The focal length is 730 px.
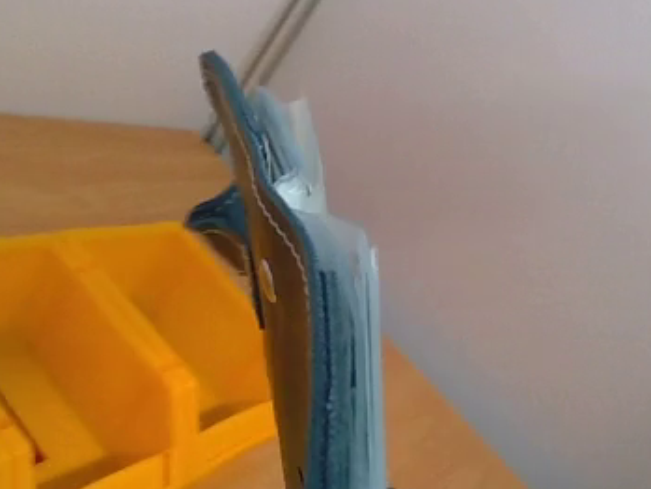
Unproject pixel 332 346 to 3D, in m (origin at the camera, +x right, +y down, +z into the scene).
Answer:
(0.001, 0.012, 0.085)

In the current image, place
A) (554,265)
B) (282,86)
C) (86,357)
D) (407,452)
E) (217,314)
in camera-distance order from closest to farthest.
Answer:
(86,357)
(217,314)
(407,452)
(554,265)
(282,86)

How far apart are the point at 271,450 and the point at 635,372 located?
0.392 metres

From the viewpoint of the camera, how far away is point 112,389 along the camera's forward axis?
45.7cm

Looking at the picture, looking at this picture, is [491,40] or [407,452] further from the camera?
[491,40]

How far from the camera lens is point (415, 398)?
750mm

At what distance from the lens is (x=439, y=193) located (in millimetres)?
818

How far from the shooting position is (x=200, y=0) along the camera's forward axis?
31.27 inches

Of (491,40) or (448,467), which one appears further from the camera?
(491,40)

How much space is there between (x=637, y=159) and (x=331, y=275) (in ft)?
2.293

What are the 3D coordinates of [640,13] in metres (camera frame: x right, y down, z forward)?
(0.305, -0.222, 0.704)

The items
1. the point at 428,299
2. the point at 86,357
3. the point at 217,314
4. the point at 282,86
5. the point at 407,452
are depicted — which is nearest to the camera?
the point at 86,357

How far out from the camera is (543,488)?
77.4 cm

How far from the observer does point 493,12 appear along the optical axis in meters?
0.778

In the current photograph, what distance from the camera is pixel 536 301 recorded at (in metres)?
0.769

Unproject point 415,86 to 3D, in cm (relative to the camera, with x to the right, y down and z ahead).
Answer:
(10.1, -17.7, 82.7)

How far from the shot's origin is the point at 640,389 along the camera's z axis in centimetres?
72.0

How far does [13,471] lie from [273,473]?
240 millimetres

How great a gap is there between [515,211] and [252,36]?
0.380 metres

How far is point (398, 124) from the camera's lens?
2.756ft

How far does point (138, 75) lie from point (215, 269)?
13.56 inches

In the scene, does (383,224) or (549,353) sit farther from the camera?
(383,224)

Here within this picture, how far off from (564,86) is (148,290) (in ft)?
1.513
